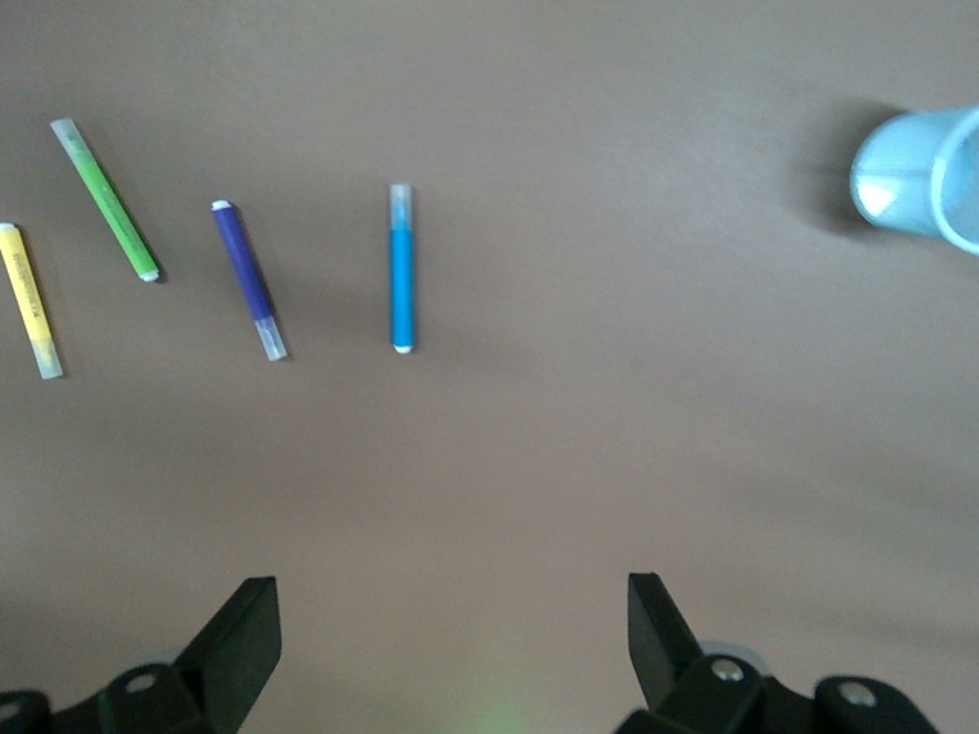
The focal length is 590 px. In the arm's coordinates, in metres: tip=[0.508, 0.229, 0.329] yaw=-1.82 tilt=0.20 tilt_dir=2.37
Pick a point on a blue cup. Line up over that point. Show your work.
Blue cup: at (915, 167)
Where the gripper would land: (516, 325)
Offset right in the picture ≈ 0.245 m
Offset up in the picture ≈ 0.118 m
Picture right, in the arm's axes = (cos(yaw), sin(yaw)) = (cos(-1.82), sin(-1.82)) = (-0.247, -0.969)
Picture up, in the arm's axes = (-sin(yaw), cos(yaw)) = (0.969, -0.247)
Move = offset right · picture right + offset up · picture up = 0.245 · (-0.247, -0.969) + 0.118 · (0.969, -0.247) = (0.054, -0.267) m
Target = tip + move = (0.508, 0.229) + (0.054, -0.267) = (0.562, -0.038) m
Length of the move = √(0.054² + (-0.267)²) = 0.272 m
Lined up already (within 0.02 m)? 0.272 ≥ 0.02, so no
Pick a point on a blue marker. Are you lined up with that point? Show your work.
Blue marker: at (225, 214)
Where the gripper would land: (516, 325)
Offset right in the picture ≈ -0.225 m
Offset up in the picture ≈ 0.090 m
Picture right, in the arm's axes = (cos(yaw), sin(yaw)) = (cos(-1.82), sin(-1.82)) = (-0.247, -0.969)
Picture up, in the arm's axes = (-sin(yaw), cos(yaw)) = (0.969, -0.247)
Move = offset right · picture right + offset up · picture up = -0.225 · (-0.247, -0.969) + 0.090 · (0.969, -0.247) = (0.143, 0.196) m
Target = tip + move = (0.508, 0.229) + (0.143, 0.196) = (0.651, 0.425) m
Length of the move = √(0.143² + 0.196²) = 0.243 m
Lined up (within 0.02 m)? 0.243 ≥ 0.02, so no
